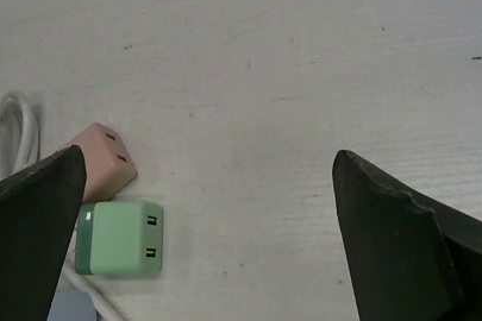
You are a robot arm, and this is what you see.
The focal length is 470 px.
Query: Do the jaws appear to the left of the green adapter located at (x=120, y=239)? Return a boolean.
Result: False
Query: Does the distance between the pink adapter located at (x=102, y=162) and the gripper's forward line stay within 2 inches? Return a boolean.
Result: False
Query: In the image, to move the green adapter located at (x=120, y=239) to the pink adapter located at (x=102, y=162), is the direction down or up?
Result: up
